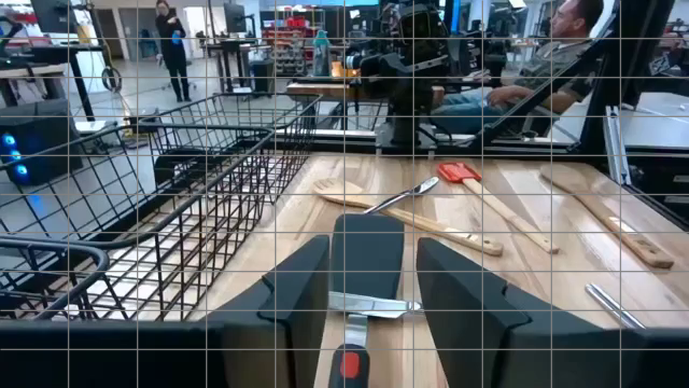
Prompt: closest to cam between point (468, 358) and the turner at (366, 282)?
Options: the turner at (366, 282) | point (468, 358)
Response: point (468, 358)

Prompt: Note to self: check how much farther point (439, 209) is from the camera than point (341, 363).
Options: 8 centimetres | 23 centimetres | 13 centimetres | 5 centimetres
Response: 23 centimetres

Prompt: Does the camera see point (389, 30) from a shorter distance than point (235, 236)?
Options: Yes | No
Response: No

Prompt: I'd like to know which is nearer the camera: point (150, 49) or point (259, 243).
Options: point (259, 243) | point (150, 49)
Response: point (259, 243)

